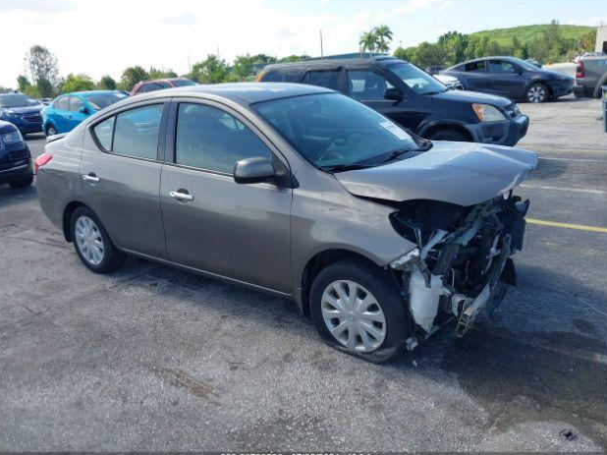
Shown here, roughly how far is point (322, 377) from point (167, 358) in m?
1.09

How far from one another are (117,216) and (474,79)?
55.5ft

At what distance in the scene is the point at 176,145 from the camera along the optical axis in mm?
4466

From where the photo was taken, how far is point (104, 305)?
189 inches

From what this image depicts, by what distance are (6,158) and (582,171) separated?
9.08m

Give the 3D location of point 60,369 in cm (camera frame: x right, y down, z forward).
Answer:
(-161, 94, 385)

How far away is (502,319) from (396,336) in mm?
1072

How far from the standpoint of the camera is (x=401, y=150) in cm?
433

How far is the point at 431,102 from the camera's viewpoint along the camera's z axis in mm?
8530

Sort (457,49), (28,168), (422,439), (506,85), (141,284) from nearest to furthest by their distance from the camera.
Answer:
(422,439), (141,284), (28,168), (506,85), (457,49)

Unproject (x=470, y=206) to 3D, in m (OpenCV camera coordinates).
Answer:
(1.08, -0.13, 3.74)

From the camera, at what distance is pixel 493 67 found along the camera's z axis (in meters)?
19.4

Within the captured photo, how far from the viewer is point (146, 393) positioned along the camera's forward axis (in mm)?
3508

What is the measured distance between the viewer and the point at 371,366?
366cm

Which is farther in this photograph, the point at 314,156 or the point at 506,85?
the point at 506,85

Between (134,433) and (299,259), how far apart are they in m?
1.43

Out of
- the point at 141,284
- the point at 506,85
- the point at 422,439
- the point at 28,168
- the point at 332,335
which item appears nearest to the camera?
the point at 422,439

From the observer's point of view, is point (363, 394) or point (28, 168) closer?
point (363, 394)

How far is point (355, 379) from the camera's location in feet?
11.5

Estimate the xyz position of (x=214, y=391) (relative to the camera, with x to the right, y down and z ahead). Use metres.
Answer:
(-0.54, 0.99, 3.49)

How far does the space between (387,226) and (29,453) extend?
2.28 meters

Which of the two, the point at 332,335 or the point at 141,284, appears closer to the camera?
the point at 332,335

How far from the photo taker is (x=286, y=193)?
3.80 metres
